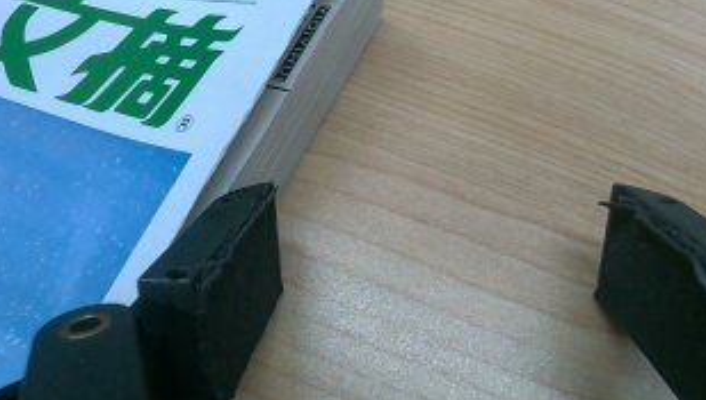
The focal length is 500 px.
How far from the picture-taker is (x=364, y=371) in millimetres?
98

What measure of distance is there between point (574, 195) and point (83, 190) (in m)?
0.102

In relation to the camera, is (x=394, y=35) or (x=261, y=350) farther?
(x=394, y=35)

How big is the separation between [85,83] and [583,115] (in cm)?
11.7

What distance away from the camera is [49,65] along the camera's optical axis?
116 millimetres

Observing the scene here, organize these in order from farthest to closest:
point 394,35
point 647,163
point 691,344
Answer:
point 394,35, point 647,163, point 691,344

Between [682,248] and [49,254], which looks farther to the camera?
[49,254]

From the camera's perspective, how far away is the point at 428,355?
3.85 inches

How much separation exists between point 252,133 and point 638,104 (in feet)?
0.318

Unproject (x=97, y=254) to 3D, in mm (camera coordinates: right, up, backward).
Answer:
(-43, -9, -89)

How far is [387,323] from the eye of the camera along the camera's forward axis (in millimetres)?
102

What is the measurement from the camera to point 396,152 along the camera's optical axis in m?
0.121

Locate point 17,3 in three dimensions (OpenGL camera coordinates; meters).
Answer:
(-0.082, 0.049, -0.129)

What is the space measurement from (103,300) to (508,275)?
0.076 metres

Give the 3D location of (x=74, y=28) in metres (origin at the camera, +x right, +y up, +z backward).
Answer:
(-0.065, 0.040, -0.121)

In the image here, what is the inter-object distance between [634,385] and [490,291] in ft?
0.105

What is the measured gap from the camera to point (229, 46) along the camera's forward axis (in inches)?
4.15

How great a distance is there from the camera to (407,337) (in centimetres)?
10.0

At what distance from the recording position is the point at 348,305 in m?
0.104

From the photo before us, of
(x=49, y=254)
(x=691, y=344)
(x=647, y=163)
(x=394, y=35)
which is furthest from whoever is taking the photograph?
(x=394, y=35)

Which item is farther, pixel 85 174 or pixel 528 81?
pixel 528 81

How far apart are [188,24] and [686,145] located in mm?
122

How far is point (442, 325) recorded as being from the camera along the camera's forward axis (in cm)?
10.0
